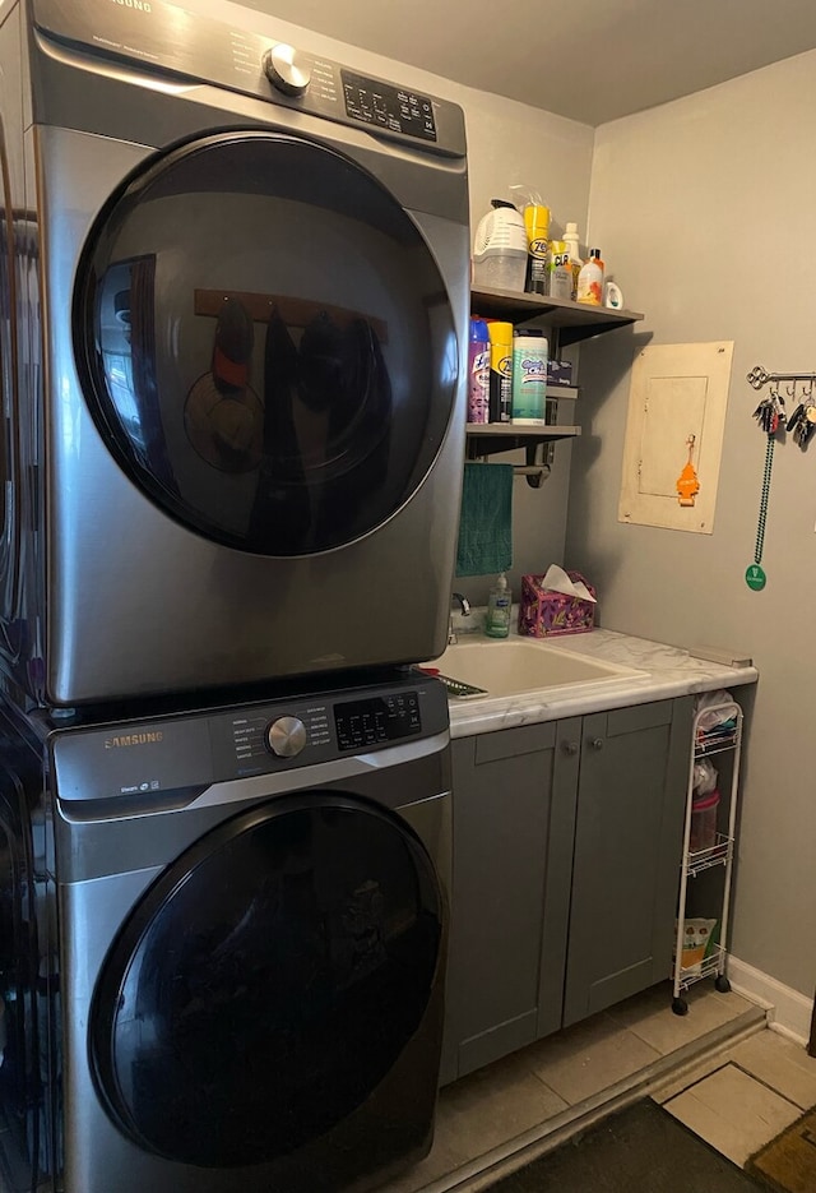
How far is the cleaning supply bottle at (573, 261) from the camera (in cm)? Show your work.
Edges: (565, 225), (576, 300)
Physical size ~ 19.6 cm
Size in pixels = sqrt((576 - 565)**2 + (300 - 225)**2) = 76 px
Focal length ~ 840 px
Distance = focal length * physical size / size in pixels = 840 * 19.6 / 76 = 216.6 cm
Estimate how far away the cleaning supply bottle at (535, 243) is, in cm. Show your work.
Edges: (527, 187), (543, 295)
Physical size ~ 26.9 cm
Size in pixels = sqrt((543 - 527)**2 + (295 - 187)**2) = 109 px
Distance = focal length * physical size / size in pixels = 840 * 26.9 / 109 = 207.3 cm
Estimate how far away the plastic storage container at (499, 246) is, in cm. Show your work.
Edges: (504, 200), (496, 290)
Physical size ~ 21.7 cm
Size in pixels = sqrt((504 - 496)**2 + (290 - 200)**2) = 90 px
Distance = focal length * physical size / size in pixels = 840 * 21.7 / 90 = 202.5 cm
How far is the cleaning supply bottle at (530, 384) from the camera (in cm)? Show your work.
Edges: (531, 334), (528, 425)
Physical size ~ 21.8 cm
Size in pixels = sqrt((531 - 528)**2 + (425 - 334)**2) = 91 px
Distance = focal length * physical size / size in pixels = 840 * 21.8 / 91 = 201.2 cm
